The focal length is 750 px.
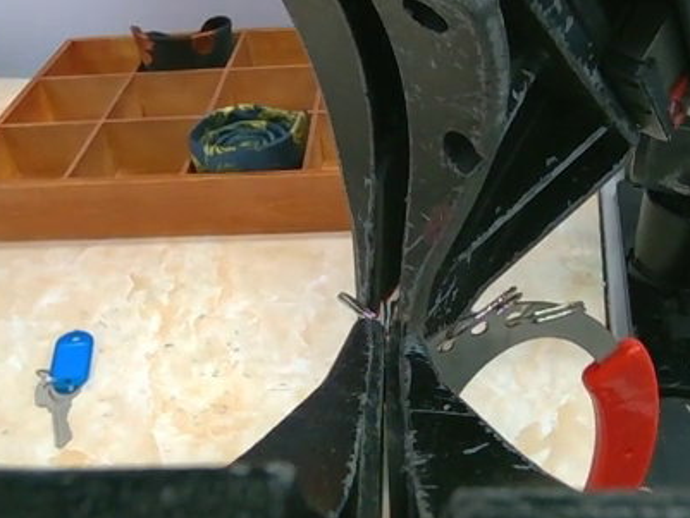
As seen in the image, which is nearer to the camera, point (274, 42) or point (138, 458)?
point (138, 458)

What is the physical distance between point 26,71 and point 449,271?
31.84 inches

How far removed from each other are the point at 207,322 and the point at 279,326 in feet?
0.154

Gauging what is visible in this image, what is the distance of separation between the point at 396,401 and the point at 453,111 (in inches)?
1.92

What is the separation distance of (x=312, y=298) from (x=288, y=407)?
8.9cm

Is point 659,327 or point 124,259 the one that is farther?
point 124,259

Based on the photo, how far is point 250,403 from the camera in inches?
16.42

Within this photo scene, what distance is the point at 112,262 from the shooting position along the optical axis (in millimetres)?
528

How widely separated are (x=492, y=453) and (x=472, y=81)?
0.180ft

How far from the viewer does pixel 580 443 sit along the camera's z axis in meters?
0.376

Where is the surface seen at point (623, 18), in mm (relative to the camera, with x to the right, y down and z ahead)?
(49, -43, 128)

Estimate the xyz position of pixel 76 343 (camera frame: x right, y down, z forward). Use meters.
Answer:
(-0.162, 0.051, 0.460)

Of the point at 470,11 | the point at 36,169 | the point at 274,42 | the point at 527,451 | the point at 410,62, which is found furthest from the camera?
the point at 274,42

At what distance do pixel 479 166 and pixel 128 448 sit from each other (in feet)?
1.070

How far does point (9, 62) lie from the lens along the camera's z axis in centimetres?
84.7

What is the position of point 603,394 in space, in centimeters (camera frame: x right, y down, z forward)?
(6.6, 3.5, 18.6)

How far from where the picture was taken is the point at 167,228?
0.540 m

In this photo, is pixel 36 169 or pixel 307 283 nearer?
pixel 307 283

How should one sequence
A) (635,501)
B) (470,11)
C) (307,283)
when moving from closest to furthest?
(635,501)
(470,11)
(307,283)

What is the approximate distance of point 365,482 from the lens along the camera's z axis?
0.075 m

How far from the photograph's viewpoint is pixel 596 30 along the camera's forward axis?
0.398ft

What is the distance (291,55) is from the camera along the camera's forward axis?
696 mm

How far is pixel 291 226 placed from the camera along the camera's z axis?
532 millimetres
